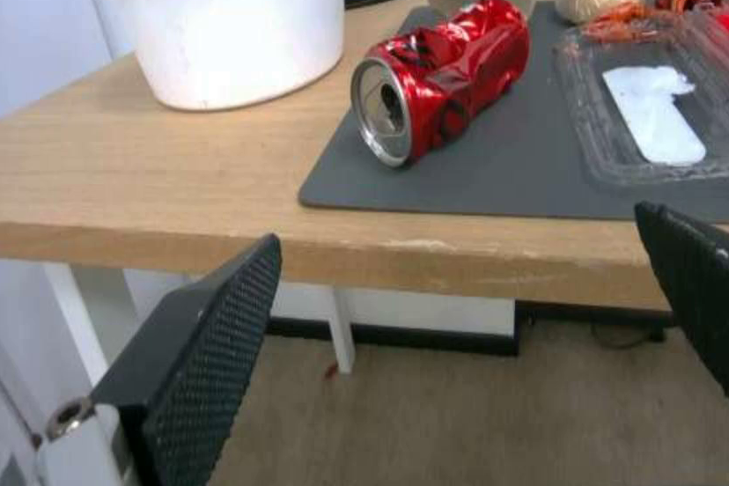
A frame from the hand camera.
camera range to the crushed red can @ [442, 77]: 27.5 centimeters
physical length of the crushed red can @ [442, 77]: 14.1 centimeters
